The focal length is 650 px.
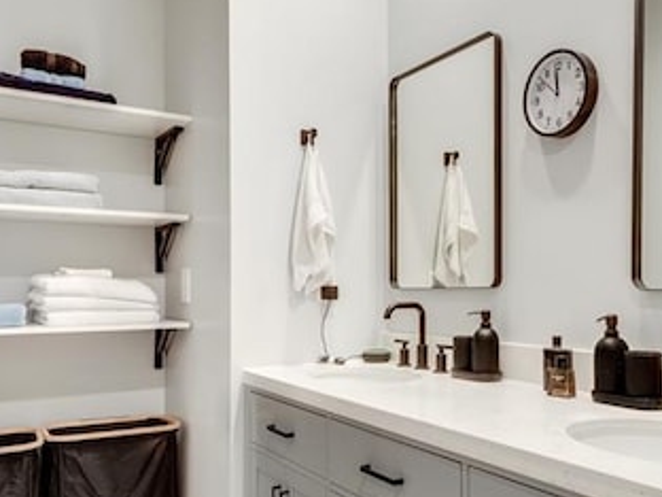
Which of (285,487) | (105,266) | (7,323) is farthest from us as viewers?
(105,266)

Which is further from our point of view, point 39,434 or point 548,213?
point 39,434

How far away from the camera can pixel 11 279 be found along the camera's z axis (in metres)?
2.51

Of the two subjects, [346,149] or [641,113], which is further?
[346,149]

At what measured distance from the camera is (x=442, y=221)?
218 cm

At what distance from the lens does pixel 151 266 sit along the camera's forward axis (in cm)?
276

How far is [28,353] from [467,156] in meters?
1.79

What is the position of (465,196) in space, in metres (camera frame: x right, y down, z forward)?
(0.45, -0.17, 2.11)

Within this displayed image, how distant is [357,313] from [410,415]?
1.07m

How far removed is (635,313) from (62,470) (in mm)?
1891

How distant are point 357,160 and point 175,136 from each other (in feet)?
2.50

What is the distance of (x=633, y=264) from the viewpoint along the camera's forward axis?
154 centimetres

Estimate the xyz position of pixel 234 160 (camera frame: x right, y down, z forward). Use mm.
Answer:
(-312, -284, 2186)

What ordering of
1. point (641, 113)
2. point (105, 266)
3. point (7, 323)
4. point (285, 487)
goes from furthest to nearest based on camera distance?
point (105, 266) → point (7, 323) → point (285, 487) → point (641, 113)

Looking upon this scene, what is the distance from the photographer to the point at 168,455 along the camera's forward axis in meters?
2.37

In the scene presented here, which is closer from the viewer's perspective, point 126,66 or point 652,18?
point 652,18

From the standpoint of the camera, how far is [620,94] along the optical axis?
63.9 inches

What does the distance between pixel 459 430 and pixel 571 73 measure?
3.43ft

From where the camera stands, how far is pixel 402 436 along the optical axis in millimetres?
1373

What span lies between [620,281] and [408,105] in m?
1.10

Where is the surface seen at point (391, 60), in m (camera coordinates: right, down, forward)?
(0.24, -0.71, 2.52)

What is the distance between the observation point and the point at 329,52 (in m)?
2.42

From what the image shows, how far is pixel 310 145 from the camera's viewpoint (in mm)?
2307
